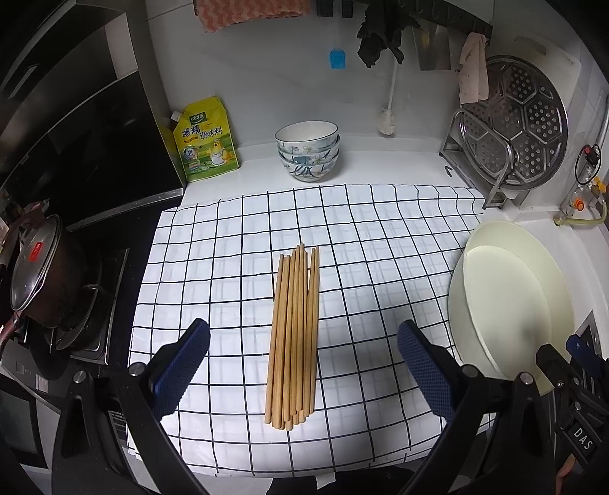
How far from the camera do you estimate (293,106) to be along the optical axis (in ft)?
1.385

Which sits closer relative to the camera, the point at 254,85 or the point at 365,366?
the point at 365,366

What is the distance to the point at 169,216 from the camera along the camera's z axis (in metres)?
0.394

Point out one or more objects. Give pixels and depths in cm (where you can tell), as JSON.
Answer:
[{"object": "yellow seasoning pouch", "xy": [206, 141], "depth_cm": 42.7}, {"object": "lidded pot", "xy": [34, 267]}, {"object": "steamer plate", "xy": [525, 126]}, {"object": "basin", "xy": [491, 236], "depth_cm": 30.8}, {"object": "white checked cloth", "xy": [381, 244], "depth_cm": 36.1}]

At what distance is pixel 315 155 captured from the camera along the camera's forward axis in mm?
374

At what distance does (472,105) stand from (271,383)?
2.234 ft

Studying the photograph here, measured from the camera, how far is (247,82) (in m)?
0.361

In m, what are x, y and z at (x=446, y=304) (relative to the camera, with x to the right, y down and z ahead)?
(0.215, 0.074, 0.298)

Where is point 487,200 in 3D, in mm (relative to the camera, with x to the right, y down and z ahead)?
(412, -124, 394)

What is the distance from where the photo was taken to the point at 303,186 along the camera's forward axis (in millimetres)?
410

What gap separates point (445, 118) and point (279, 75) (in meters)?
0.428

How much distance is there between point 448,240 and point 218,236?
407 millimetres

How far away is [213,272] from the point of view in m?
0.338

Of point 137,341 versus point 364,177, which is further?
point 364,177

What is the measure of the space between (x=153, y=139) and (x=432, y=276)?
555 millimetres

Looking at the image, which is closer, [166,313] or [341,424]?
[341,424]

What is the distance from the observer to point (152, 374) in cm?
6.1

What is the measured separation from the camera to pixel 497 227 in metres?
0.293
